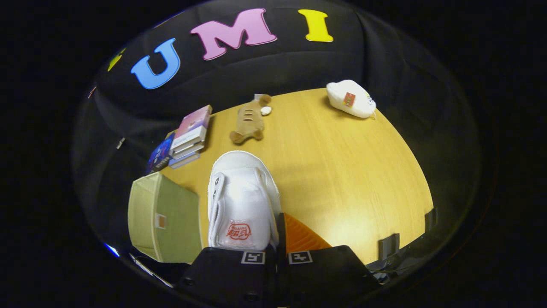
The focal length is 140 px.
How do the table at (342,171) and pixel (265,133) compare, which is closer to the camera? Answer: the table at (342,171)
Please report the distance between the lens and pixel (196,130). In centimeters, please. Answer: 43.6 cm
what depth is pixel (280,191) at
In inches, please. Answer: 13.5 in
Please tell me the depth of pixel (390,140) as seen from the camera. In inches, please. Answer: 12.7 in
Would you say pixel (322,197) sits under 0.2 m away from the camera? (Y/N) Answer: N
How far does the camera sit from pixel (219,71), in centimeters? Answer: 49.8 cm
